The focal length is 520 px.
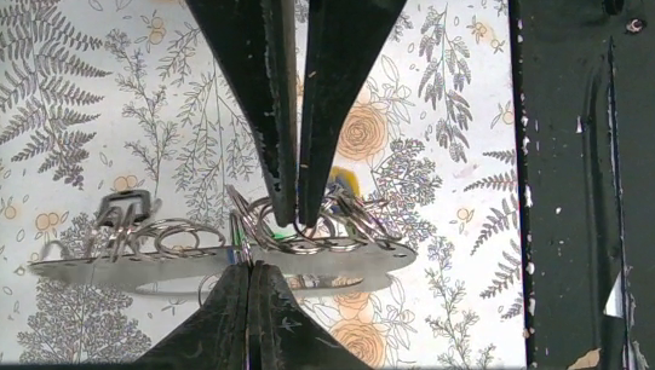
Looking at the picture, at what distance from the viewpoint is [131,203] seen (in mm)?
339

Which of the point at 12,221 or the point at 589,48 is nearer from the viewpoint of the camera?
the point at 12,221

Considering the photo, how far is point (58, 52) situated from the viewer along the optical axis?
1.139 feet

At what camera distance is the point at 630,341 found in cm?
36.0

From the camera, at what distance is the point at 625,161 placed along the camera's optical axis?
37.4cm

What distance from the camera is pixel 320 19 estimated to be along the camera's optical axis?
9.7 centimetres

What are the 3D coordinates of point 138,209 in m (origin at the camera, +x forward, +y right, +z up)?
(0.340, -0.128, -0.017)

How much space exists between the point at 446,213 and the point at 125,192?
0.217 metres

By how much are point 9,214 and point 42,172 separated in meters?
0.037

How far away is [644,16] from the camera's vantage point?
0.386 meters

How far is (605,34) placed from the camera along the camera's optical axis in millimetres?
383

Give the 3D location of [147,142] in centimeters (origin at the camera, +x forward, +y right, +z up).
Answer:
(34.7, -12.4, 3.0)

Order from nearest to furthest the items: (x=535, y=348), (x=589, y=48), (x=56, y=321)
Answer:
(x=56, y=321), (x=535, y=348), (x=589, y=48)

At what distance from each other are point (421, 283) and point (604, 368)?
5.19 inches

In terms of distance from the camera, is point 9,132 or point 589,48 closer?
point 9,132

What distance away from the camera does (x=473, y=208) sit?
1.194 ft

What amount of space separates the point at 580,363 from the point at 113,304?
1.029ft

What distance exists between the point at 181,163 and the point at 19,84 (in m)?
0.127

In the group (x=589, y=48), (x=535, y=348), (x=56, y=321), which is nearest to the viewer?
(x=56, y=321)

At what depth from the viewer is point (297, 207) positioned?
0.468 feet

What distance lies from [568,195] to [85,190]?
32.7 cm

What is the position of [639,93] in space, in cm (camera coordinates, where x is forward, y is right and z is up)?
(38.0, 20.8, 6.1)

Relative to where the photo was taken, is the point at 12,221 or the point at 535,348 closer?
the point at 12,221
